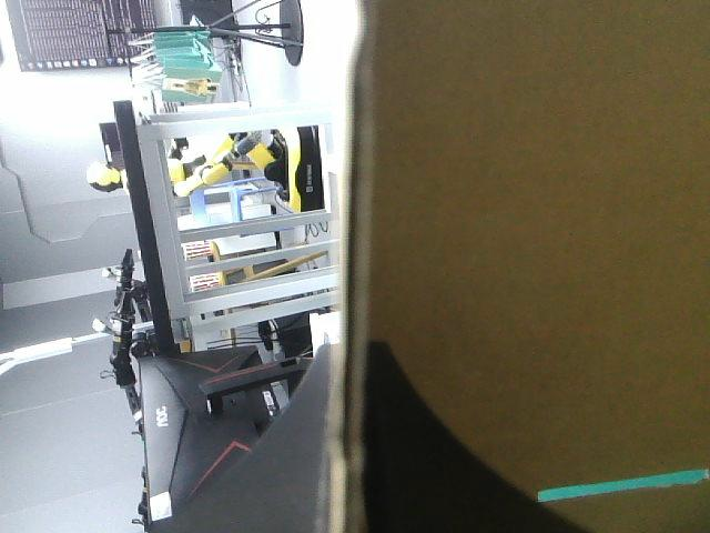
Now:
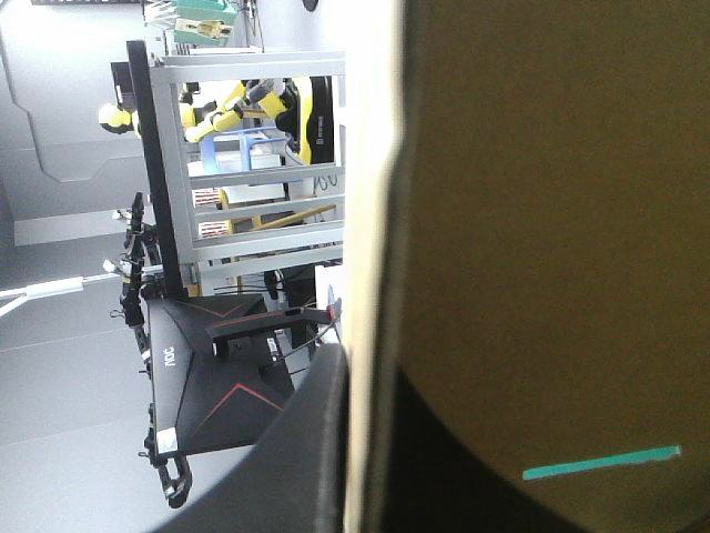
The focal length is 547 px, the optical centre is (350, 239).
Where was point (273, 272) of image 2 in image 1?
[267, 322]
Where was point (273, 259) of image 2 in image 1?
[266, 309]
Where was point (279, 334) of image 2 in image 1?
[275, 387]
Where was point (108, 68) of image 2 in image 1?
[97, 129]
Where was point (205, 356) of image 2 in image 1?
[199, 415]
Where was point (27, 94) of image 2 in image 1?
[16, 157]
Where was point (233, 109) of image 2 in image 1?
[222, 162]
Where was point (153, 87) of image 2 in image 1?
[141, 144]
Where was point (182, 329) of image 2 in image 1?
[174, 386]
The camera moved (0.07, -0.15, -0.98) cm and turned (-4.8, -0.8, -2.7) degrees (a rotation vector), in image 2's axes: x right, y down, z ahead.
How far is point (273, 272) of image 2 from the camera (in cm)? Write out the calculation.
Match in image 1: (267, 322)
Lens distortion: small
Without the rotation = (267, 322) rotated by (4.8, 0.8, 2.7) degrees = (273, 272)
Shift in x = 273 - 273 = 0 px, too small to triangulate
Estimated depth ≈ 247.4 cm
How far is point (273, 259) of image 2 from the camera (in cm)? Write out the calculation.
Match in image 1: (266, 309)
Lens distortion: small
Without the rotation = (266, 309) rotated by (4.8, 0.8, 2.7) degrees = (272, 259)
Shift in x = 272 - 273 = -1 px, too small to triangulate
Estimated depth ≈ 216.5 cm
